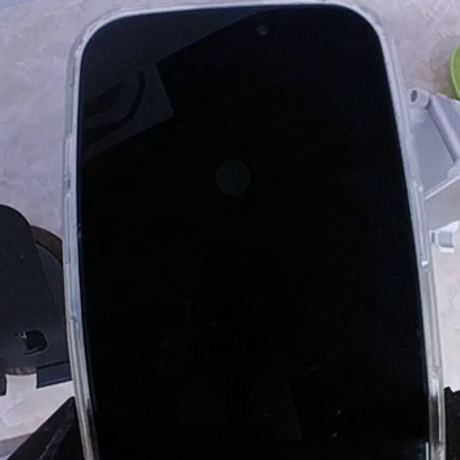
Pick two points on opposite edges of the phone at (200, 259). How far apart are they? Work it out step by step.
Physical size ≈ 6.6 cm
Endpoints: (79, 263), (416, 254)
Size in pixels = √((416 - 79)² + (263 - 254)²) = 337 px
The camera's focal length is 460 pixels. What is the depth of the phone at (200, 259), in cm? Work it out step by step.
Depth = focal length × physical size / size in pixels = 460 × 6.6 / 337 = 9.0 cm
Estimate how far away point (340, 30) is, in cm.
9.6
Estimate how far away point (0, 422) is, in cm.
22.0
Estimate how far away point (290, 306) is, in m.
0.086
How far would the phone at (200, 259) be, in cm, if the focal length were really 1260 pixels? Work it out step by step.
Depth = focal length × physical size / size in pixels = 1260 × 6.6 / 337 = 24.7 cm
